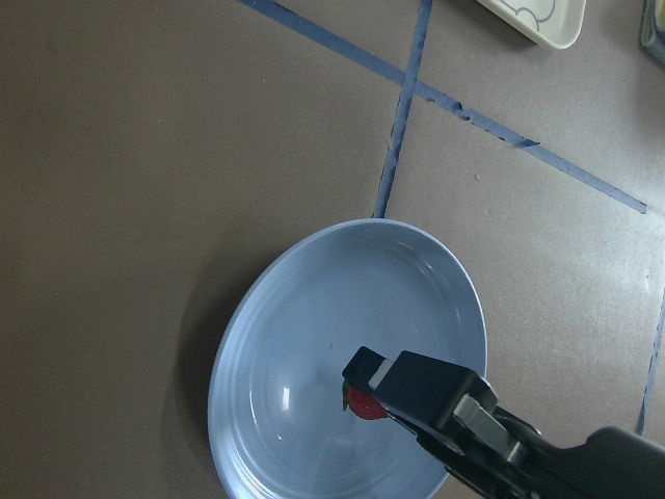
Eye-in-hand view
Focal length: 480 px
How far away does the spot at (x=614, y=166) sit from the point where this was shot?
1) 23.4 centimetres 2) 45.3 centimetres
2
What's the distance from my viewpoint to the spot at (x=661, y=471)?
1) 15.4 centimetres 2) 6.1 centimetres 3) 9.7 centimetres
1
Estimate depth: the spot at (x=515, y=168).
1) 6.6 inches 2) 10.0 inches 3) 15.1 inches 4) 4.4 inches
3
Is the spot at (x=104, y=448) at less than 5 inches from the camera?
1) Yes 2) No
2
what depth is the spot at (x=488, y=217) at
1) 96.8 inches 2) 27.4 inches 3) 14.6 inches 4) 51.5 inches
3
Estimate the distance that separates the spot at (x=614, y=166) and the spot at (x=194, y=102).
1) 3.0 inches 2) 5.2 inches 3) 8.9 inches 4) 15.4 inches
4
